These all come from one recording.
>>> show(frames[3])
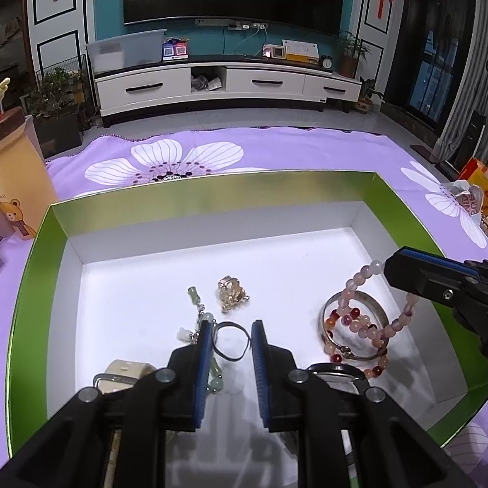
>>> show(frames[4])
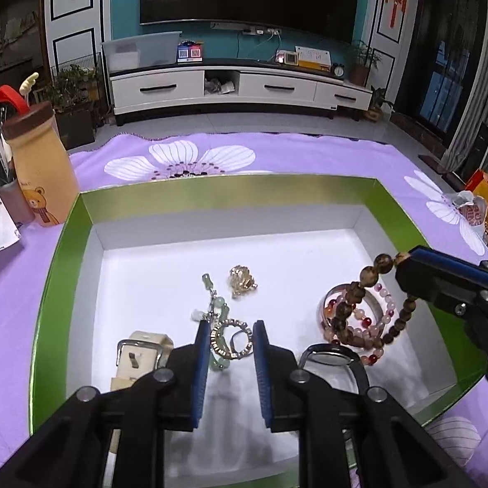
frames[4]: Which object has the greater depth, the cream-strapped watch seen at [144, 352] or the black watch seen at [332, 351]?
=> black watch
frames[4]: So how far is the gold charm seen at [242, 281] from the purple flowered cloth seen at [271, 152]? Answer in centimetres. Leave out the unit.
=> 25.8
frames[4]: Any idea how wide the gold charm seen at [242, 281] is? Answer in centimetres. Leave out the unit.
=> 2.0
